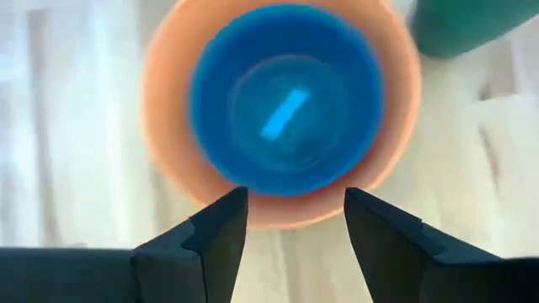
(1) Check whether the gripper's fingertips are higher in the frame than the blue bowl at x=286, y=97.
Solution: nope
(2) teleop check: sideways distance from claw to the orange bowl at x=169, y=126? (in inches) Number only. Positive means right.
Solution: -3.2
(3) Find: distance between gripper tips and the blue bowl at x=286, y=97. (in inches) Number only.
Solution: 4.9
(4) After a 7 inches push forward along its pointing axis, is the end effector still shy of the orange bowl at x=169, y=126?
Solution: nope
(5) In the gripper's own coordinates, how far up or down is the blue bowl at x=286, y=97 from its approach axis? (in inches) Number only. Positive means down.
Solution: -1.0
